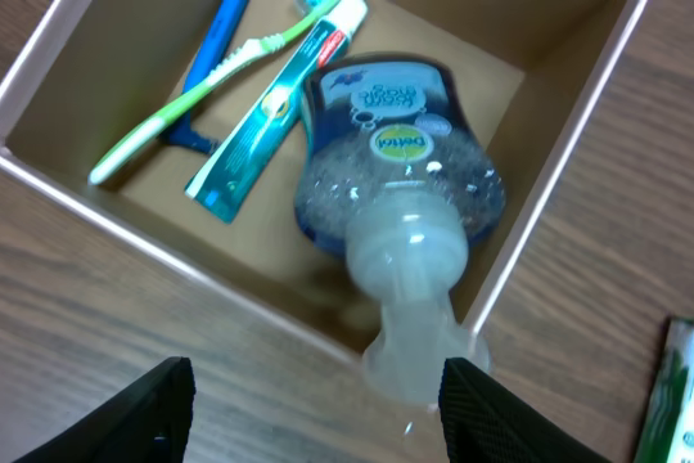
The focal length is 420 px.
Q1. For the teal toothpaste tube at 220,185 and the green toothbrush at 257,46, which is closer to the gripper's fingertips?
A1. the teal toothpaste tube

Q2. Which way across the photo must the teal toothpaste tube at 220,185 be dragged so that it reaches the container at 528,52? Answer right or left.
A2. right

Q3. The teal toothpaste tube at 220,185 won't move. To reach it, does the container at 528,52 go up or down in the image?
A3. down

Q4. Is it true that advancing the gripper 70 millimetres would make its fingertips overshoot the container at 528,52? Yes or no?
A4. no

